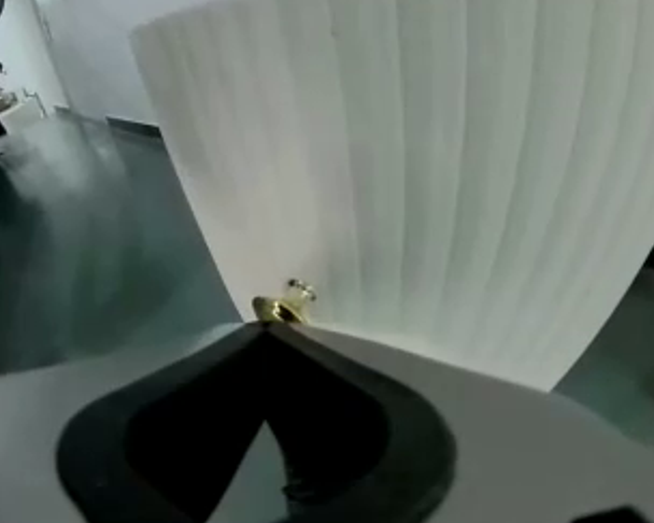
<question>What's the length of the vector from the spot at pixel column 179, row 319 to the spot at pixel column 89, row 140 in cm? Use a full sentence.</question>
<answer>Going straight from the spot at pixel column 179, row 319 to the spot at pixel column 89, row 140 covers 202.2 cm.</answer>
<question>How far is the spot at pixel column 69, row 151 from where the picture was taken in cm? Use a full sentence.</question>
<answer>From where the picture was taken, the spot at pixel column 69, row 151 is about 182.1 cm away.</answer>
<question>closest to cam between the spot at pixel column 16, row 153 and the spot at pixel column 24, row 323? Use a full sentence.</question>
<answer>Of the spot at pixel column 16, row 153 and the spot at pixel column 24, row 323, the camera is closer to the spot at pixel column 24, row 323.</answer>
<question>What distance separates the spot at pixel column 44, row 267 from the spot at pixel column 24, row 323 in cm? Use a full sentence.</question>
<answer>distance from the spot at pixel column 44, row 267 to the spot at pixel column 24, row 323 is roughly 28.3 cm</answer>
